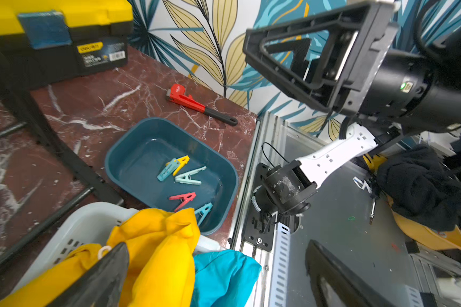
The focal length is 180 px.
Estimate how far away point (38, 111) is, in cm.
26.1
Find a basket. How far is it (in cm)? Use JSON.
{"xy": [84, 223], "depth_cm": 23.9}
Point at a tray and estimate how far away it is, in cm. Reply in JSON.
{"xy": [142, 154], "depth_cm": 40.7}
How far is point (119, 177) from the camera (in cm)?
35.9
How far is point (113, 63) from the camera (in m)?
0.496
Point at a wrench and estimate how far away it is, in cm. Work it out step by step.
Pixel: (197, 105)
Opposite edges: (168, 89), (237, 120)
Size in the image = √((237 - 168)² + (120 - 89)²) = 76 px
Physical size ≈ 22.1 cm
Distance from the camera = focal length · physical size / size in the image = 180 · 22.1 / 76 = 52.3 cm
